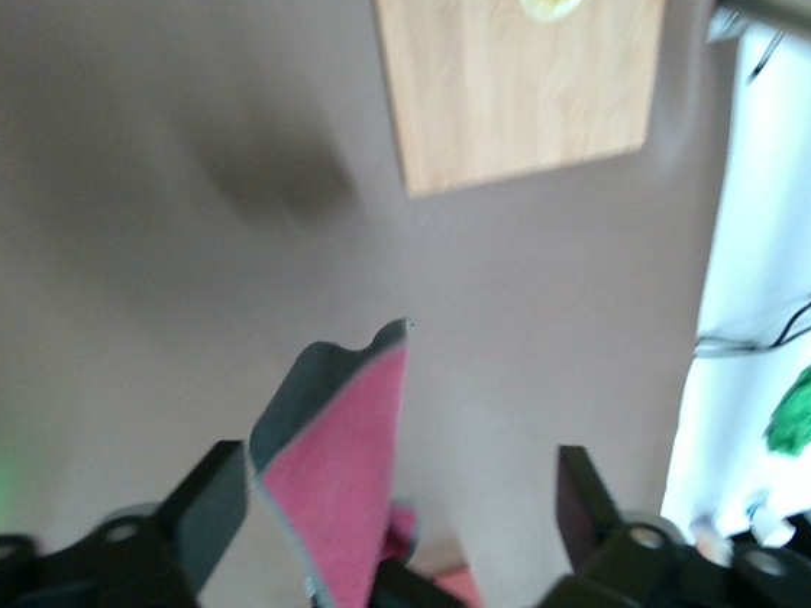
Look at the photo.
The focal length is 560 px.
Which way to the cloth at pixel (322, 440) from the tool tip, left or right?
Left
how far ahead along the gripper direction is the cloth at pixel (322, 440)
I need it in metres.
0.085 m
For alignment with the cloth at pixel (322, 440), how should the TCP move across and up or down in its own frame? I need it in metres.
Left 0.041 m; down 0.023 m
